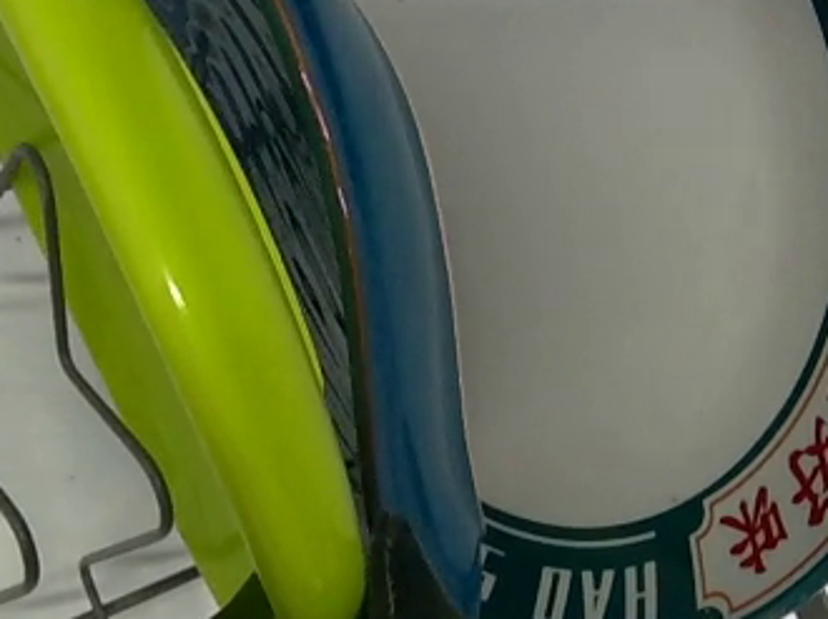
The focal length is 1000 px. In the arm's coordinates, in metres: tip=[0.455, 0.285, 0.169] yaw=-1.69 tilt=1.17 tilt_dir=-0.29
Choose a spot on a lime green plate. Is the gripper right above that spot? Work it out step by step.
Lime green plate: at (184, 309)
Going straight down, the gripper lands at: (351, 542)
Offset right in the picture ≈ -0.035 m
Offset up in the picture ≈ 0.015 m
Picture right, in the arm's axes = (cos(yaw), sin(yaw)) = (cos(-1.69), sin(-1.69)) = (-0.119, -0.993)
Picture up, in the arm's axes = (-sin(yaw), cos(yaw)) = (0.993, -0.119)
Move = offset right × picture right + offset up × picture up = -0.035 × (-0.119, -0.993) + 0.015 × (0.993, -0.119) = (0.019, 0.033) m
Target = tip + move = (0.455, 0.285) + (0.019, 0.033) = (0.474, 0.318) m
Length of the move = √(0.019² + 0.033²) = 0.038 m
Lined up (within 0.02 m)? 0.038 ≥ 0.02, so no
